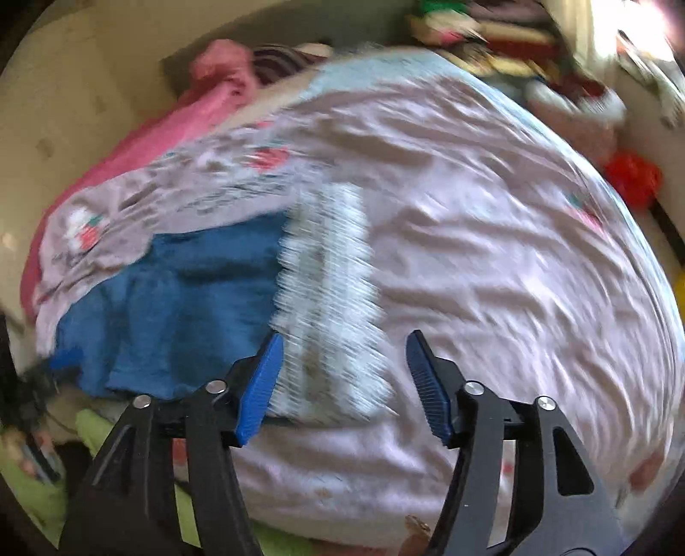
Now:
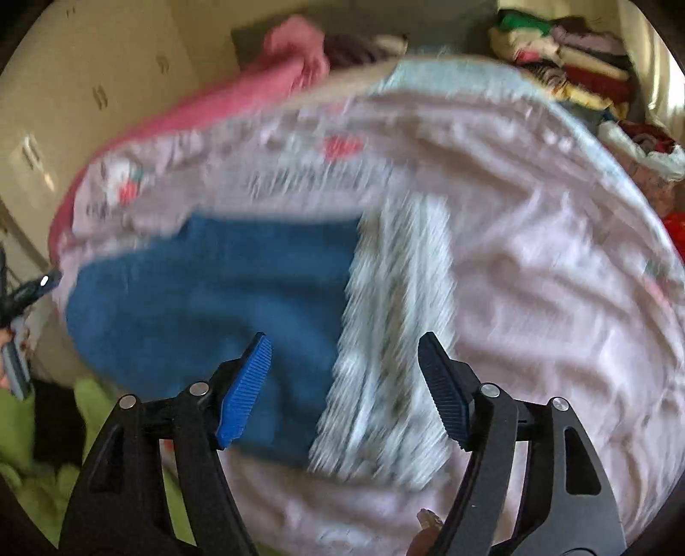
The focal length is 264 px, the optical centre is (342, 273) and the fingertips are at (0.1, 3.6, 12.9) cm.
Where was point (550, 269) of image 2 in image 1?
[462, 216]
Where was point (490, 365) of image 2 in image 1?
[411, 306]
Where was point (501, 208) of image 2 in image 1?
[413, 177]
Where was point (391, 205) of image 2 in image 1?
[313, 195]
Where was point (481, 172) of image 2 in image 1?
[394, 151]
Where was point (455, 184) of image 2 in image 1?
[370, 167]
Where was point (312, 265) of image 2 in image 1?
[253, 260]
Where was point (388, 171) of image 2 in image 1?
[311, 167]
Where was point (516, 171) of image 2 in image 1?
[428, 143]
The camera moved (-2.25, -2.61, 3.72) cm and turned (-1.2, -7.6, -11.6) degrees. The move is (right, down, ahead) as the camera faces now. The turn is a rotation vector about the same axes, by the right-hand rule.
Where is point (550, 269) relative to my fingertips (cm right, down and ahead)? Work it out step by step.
Same point in image 1: (462, 216)
Lens distortion: too large to triangulate
Depth ≈ 15.5 cm
Right of the camera ≈ 15.9 cm
Down from the camera ≈ -0.3 cm
Offset = (right, down, depth) − fingertips = (15.9, -0.3, 15.5) − (0.1, 3.6, 12.9) = (15.8, -3.9, 2.6) cm
Between the fingers? no
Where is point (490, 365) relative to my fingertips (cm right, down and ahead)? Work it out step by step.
Same point in image 1: (411, 306)
Lens distortion: too large to triangulate
Depth ≈ 13.6 cm
Right of the camera ≈ 9.1 cm
Down from the camera ≈ 5.7 cm
Offset = (right, down, depth) − fingertips = (9.1, 5.7, 13.6) − (0.1, 3.6, 12.9) = (9.0, 2.1, 0.7) cm
Between the fingers? no
